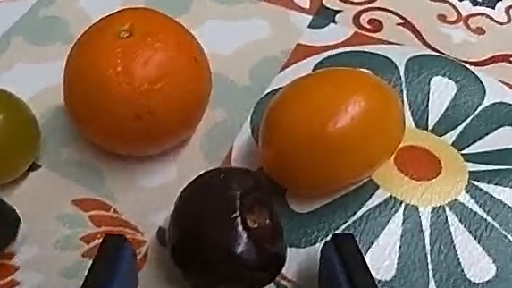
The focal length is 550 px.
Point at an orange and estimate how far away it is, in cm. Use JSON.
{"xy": [138, 74], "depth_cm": 13.1}
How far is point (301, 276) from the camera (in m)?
0.13
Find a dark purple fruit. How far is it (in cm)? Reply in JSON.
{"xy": [222, 235], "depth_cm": 11.3}
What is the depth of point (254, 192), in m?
0.12
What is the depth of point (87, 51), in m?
0.14
